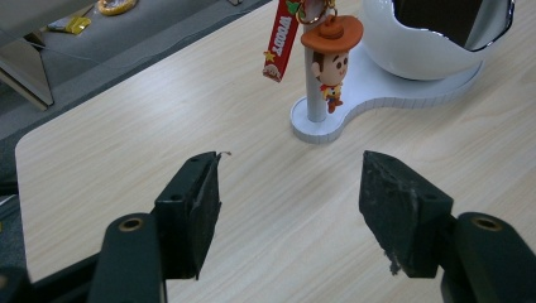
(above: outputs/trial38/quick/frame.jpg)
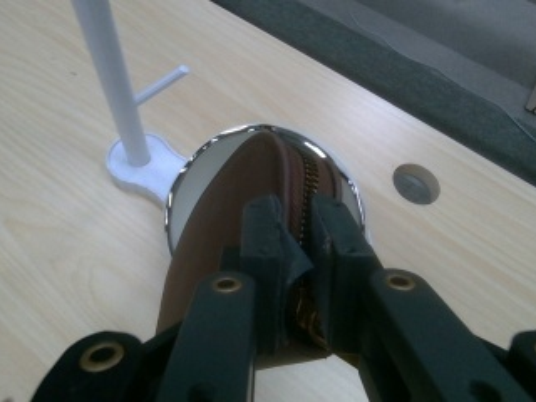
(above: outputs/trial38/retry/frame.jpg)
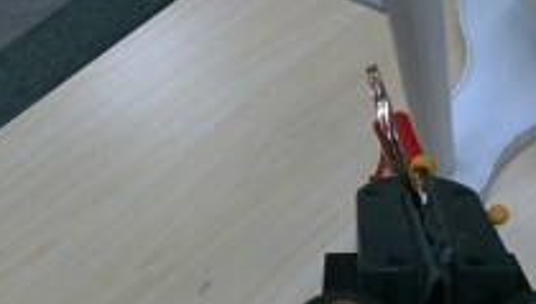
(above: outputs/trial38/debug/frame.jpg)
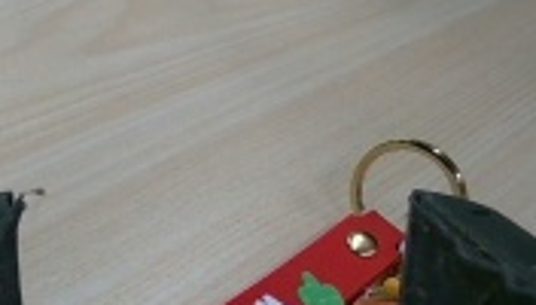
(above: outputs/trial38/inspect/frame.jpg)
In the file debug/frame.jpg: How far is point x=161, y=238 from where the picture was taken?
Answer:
34.1 cm, roughly.
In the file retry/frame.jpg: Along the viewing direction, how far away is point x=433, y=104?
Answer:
Close to 149.0 cm.
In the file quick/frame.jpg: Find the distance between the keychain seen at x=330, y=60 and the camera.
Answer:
It's 20.5 cm away.
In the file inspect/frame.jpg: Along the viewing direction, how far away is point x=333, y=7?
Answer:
Looks like 27.3 cm.
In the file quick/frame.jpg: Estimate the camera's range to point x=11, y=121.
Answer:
Roughly 145.5 cm from the viewpoint.
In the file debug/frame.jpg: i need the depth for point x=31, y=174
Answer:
Approximately 40.1 cm.
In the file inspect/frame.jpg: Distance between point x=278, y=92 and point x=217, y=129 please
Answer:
It's about 3.1 cm.
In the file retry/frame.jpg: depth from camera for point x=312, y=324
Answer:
Point x=312, y=324 sits about 9.4 cm away.
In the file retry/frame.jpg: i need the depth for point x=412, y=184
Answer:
It's 38.8 cm away.
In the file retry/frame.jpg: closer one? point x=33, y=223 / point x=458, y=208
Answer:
That's point x=33, y=223.
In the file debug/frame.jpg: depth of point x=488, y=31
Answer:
Maybe 31.7 cm.
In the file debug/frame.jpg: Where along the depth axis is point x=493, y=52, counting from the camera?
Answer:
Its depth is about 30.8 cm.
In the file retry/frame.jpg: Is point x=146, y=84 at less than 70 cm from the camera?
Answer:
yes
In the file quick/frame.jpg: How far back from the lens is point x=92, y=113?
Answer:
Roughly 37.7 cm.
